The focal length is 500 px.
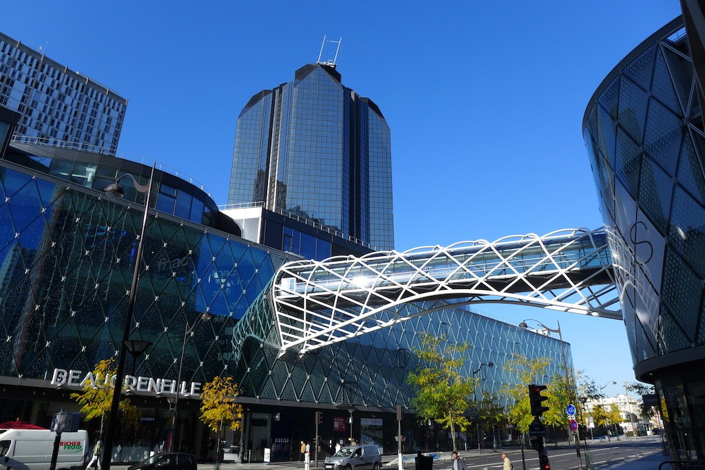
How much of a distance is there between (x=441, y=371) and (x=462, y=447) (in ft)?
68.8

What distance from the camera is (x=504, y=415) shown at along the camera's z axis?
202 feet

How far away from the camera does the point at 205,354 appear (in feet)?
123

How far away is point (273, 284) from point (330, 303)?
21.1 feet

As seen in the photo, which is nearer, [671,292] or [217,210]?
[671,292]

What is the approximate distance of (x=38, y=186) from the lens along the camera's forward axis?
31.0 m

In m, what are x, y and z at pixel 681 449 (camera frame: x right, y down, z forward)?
(12.24, 8.00, 18.59)

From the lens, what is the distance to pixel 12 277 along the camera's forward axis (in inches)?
1131

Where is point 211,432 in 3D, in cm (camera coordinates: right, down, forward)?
(-1059, 1479, 3738)

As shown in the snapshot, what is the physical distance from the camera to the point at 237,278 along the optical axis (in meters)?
41.6

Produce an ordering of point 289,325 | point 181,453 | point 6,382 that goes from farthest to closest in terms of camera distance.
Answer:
point 289,325
point 6,382
point 181,453

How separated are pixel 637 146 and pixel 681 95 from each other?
2871 millimetres

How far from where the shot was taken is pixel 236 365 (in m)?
39.5

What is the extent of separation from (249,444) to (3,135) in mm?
28459

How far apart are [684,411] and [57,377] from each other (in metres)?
31.5

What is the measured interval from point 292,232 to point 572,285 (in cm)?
3208

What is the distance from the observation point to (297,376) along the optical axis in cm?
4450

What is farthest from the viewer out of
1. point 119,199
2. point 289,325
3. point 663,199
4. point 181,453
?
point 289,325

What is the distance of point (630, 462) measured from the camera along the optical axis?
33094 mm

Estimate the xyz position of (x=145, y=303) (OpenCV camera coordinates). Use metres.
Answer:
(-14.36, 4.73, 34.66)

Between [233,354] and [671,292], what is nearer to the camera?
[671,292]

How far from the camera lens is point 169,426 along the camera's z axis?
34.7m

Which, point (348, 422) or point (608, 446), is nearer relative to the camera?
point (348, 422)
